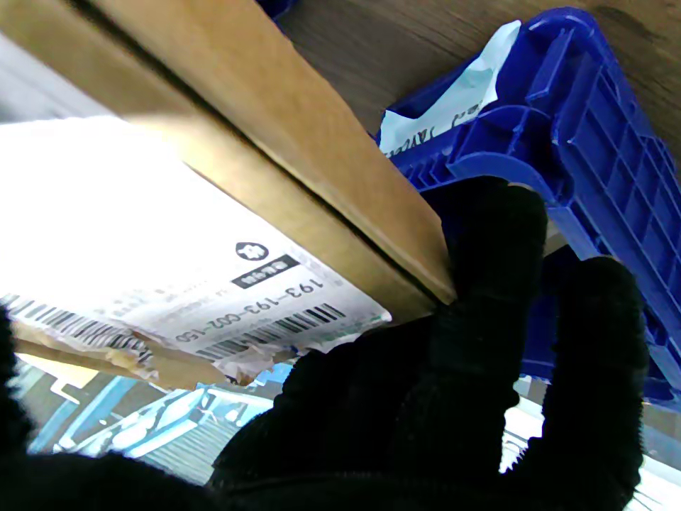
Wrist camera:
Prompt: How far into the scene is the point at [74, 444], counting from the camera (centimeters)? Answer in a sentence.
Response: The camera sees the point at [74, 444] at a depth of 30.8 cm.

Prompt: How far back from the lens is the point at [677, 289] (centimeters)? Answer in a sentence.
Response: The point at [677, 289] lies at roughly 24.8 cm from the camera.

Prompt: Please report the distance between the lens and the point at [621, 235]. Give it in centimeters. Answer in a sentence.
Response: The point at [621, 235] appears at a camera distance of 21.4 cm.

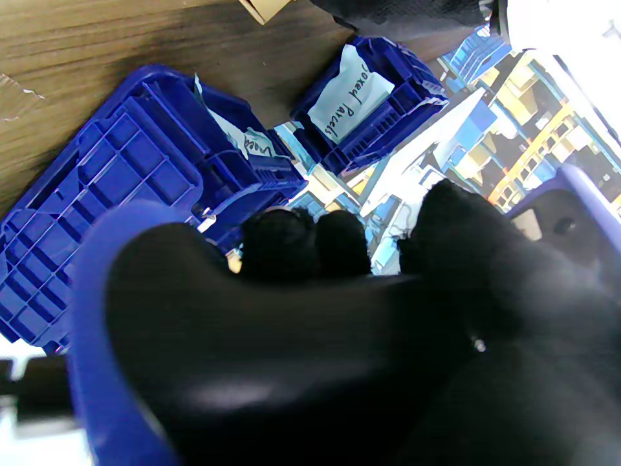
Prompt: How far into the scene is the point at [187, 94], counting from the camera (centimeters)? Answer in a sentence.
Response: The camera sees the point at [187, 94] at a depth of 31.8 cm.

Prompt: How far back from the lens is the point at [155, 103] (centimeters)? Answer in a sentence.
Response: The point at [155, 103] lies at roughly 28.0 cm from the camera.

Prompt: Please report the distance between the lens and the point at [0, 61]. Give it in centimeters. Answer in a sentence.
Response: The point at [0, 61] appears at a camera distance of 23.7 cm.

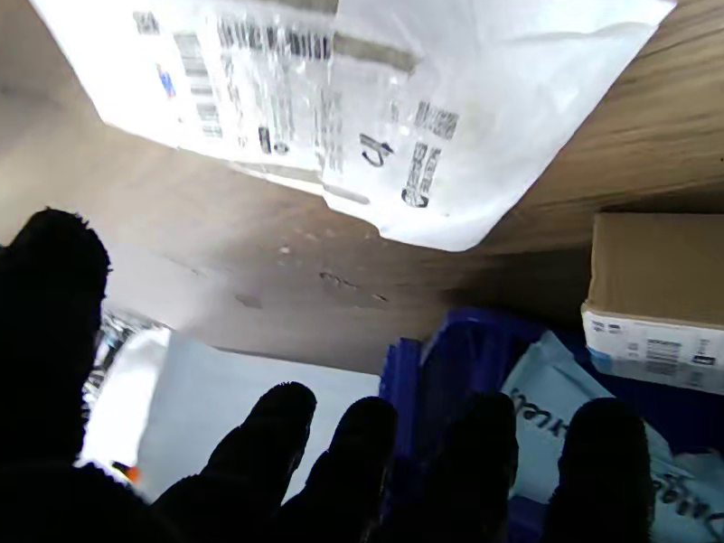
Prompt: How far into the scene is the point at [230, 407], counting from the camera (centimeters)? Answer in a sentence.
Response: The camera sees the point at [230, 407] at a depth of 85.6 cm.

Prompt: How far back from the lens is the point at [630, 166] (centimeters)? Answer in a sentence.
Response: The point at [630, 166] lies at roughly 18.8 cm from the camera.

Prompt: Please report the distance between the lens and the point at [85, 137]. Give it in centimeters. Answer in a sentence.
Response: The point at [85, 137] appears at a camera distance of 29.3 cm.

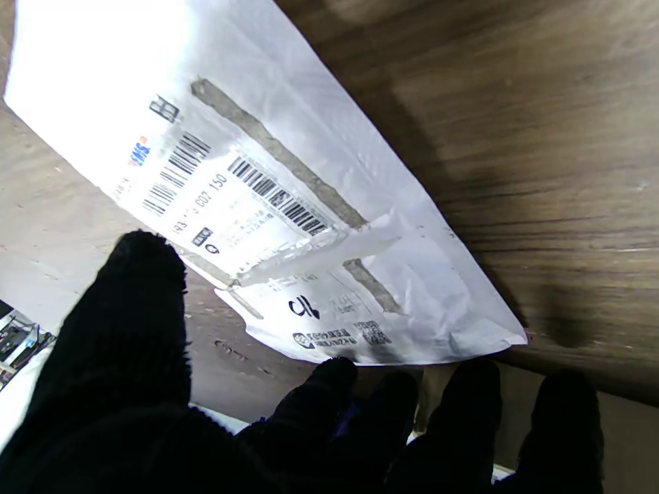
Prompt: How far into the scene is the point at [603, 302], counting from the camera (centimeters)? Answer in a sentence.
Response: The camera sees the point at [603, 302] at a depth of 12.2 cm.

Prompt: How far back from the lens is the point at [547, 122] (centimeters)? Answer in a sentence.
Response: The point at [547, 122] lies at roughly 8.8 cm from the camera.

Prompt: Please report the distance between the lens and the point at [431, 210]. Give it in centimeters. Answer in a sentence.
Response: The point at [431, 210] appears at a camera distance of 11.9 cm.

